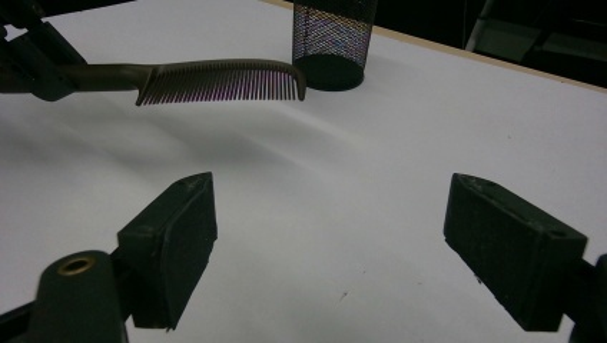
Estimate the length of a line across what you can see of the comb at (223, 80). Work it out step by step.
Physical size ≈ 15.8 cm
Edges: (75, 86), (304, 78)
Size in the image = √((304 - 75)² + (86 - 78)²) = 229 px
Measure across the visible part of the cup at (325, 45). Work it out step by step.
Physical size ≈ 7.6 cm
Edges: (292, 45), (368, 45)
Size in the image = 368 - 292 = 76 px
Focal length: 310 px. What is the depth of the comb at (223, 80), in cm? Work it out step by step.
Distance from the camera = focal length × physical size / size in the image = 310 × 15.8 / 229 = 21.4 cm
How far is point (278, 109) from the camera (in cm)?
29.7
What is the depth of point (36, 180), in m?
0.213
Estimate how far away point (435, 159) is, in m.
0.256
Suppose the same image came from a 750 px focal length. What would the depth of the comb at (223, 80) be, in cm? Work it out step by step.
Distance from the camera = focal length × physical size / size in the image = 750 × 15.8 / 229 = 51.7 cm
